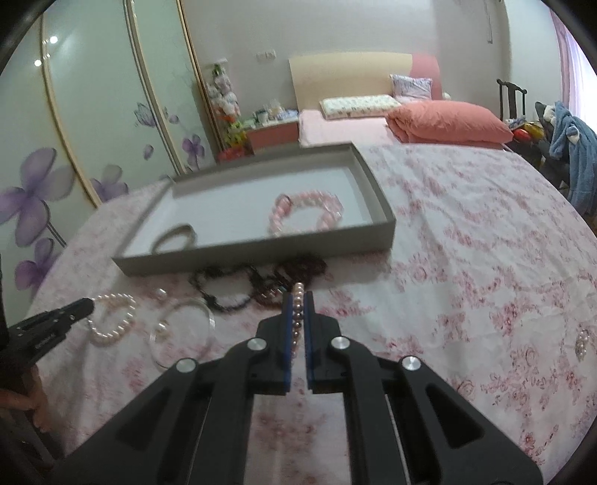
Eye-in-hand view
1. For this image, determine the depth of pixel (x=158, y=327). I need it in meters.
0.182 meters
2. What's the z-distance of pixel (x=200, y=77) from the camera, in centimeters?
165.2 centimeters
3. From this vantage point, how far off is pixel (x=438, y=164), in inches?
12.3 inches
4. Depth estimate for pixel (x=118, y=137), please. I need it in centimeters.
89.7 centimeters
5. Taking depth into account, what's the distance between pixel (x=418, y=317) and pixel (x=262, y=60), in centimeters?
235.8 centimeters
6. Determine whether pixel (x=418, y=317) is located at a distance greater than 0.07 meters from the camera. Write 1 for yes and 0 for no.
1
